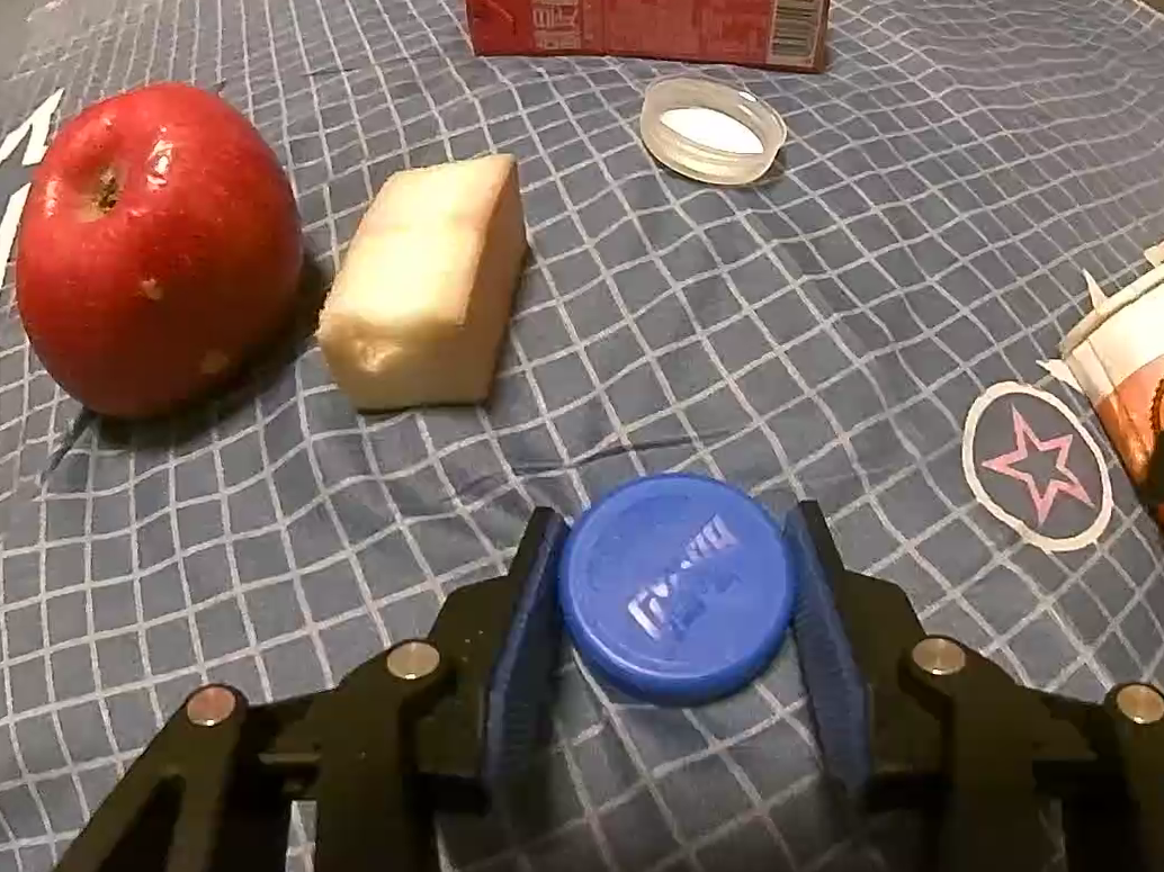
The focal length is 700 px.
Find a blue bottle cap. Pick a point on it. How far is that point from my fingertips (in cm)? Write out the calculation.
Where the fingertips would meet: pixel (676, 552), depth ~ 13.1 cm
Blue bottle cap: pixel (674, 586), depth ~ 10.0 cm
Ahead = object depth - fingertip depth = 10.0 - 13.1 = -3.1 cm
Right of the fingertips ~ 0.0 cm
Down from the fingertips ~ -0.3 cm
Total distance = sqrt(ahead**2 + right**2 + down**2) = sqrt((-3.1)**2 + 0.0**2 + (-0.3)**2) = 3.1 cm
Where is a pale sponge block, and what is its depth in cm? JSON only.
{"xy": [431, 296], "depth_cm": 11.8}
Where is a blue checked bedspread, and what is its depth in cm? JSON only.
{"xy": [897, 251], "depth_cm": 17.0}
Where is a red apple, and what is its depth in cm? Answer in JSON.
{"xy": [153, 248], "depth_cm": 10.7}
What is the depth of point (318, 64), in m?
0.215
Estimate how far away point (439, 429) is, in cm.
12.9
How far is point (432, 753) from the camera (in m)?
0.063
